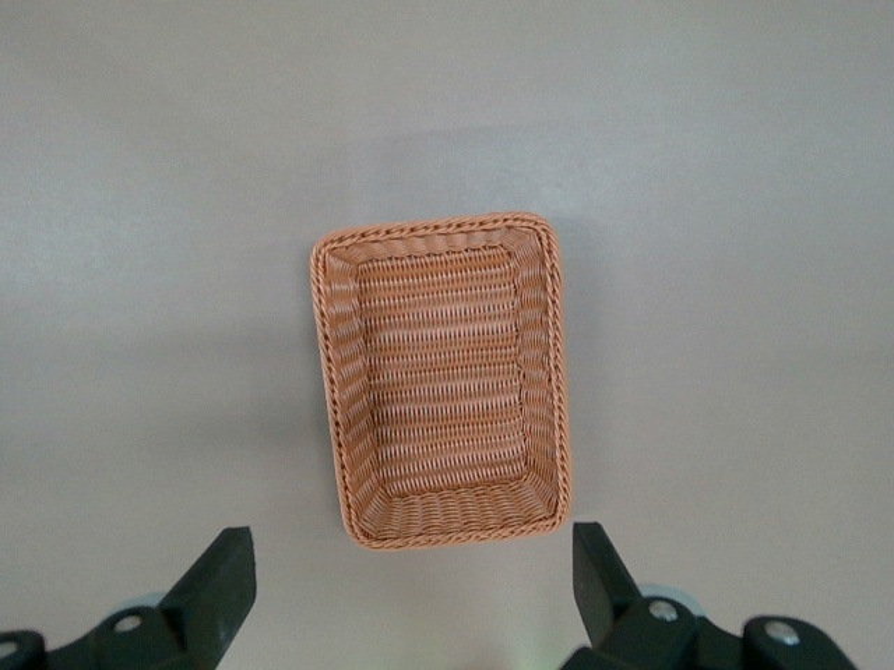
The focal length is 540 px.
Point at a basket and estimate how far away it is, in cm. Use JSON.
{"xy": [439, 313], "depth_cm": 60.0}
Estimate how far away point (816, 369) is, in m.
0.616
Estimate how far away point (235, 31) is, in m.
0.551
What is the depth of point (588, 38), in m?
0.556
